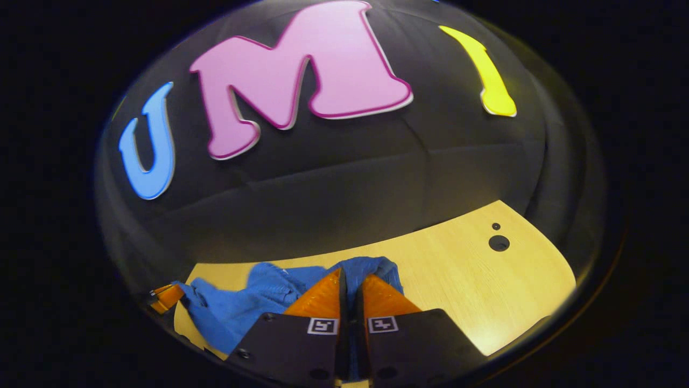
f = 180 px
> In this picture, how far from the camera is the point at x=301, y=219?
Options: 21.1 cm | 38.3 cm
38.3 cm
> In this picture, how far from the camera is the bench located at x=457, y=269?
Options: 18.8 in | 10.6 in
10.6 in
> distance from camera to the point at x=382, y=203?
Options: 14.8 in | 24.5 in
14.8 in
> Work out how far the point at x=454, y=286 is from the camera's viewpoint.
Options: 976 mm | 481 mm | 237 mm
237 mm
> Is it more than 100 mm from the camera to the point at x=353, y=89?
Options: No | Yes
Yes
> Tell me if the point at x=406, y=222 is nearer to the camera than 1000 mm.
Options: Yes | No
Yes
